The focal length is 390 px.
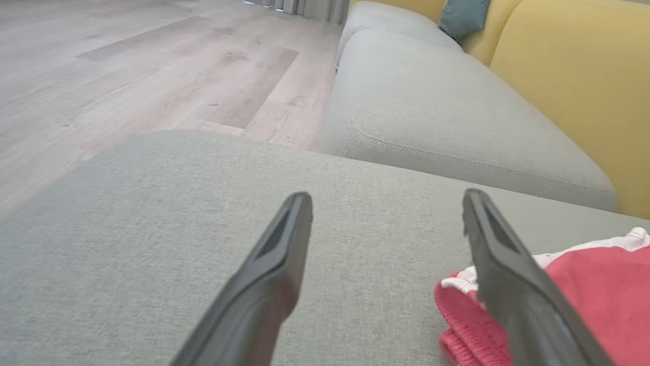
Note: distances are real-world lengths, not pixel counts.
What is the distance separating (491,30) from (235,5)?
7.719ft

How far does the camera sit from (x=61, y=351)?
22.2cm

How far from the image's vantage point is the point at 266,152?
457 millimetres

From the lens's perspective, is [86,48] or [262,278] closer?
[262,278]

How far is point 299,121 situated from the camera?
58.10 inches

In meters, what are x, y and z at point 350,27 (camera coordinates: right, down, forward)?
(0.117, -0.710, 1.745)

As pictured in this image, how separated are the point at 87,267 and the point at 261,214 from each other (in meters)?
0.12

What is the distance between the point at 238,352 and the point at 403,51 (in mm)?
1181

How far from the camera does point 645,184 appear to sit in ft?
2.11

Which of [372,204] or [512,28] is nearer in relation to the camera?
[372,204]

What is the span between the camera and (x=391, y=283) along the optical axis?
287 millimetres

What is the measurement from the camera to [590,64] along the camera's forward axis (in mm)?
871

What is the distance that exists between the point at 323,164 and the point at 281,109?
1.13 meters

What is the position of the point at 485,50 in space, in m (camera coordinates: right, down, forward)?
(0.709, -0.590, 1.617)

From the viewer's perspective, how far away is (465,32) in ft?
5.81

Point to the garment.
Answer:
(637,335)

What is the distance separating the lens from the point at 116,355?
222 millimetres

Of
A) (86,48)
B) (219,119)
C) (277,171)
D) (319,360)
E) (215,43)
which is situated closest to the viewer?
(319,360)
